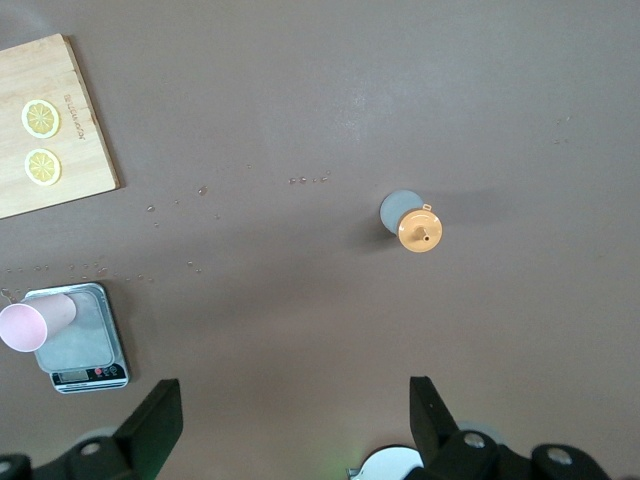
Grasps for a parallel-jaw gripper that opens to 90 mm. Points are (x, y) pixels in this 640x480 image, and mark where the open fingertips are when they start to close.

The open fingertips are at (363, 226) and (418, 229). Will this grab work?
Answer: No

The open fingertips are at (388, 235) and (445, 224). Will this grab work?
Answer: Yes

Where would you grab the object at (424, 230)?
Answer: [[394, 246], [438, 208]]

